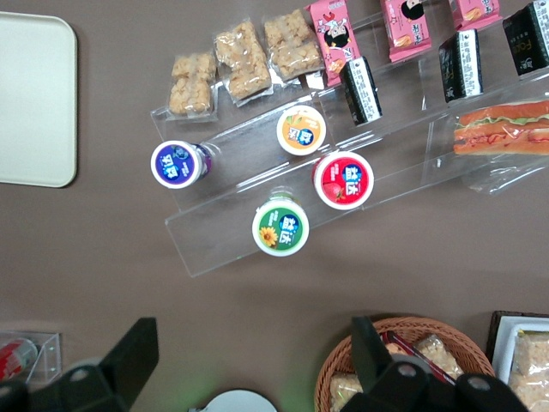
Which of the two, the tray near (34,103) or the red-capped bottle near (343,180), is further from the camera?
tray
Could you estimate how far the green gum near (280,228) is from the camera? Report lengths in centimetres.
32
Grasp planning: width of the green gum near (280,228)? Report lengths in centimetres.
6
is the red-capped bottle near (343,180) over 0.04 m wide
yes
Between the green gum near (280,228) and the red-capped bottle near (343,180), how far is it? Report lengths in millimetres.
74
